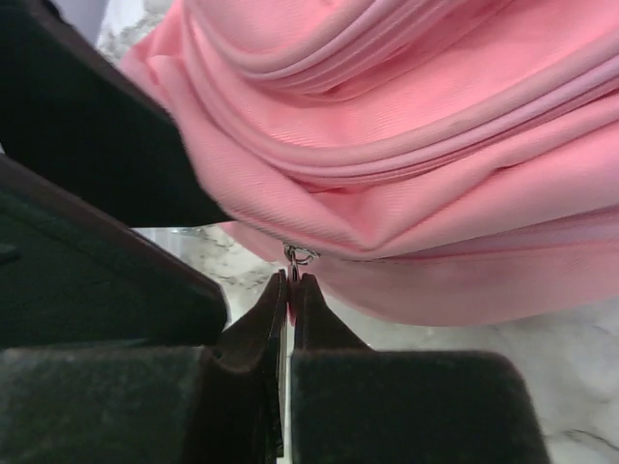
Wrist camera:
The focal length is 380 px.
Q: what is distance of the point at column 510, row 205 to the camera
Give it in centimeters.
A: Around 7.6 centimeters.
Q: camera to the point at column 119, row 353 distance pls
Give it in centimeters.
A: Around 3.4 centimeters.
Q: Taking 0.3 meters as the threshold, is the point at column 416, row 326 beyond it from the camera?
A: No.
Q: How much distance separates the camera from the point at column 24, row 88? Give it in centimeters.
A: Around 10.4 centimeters.
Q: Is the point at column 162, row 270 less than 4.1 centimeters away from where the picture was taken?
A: No.
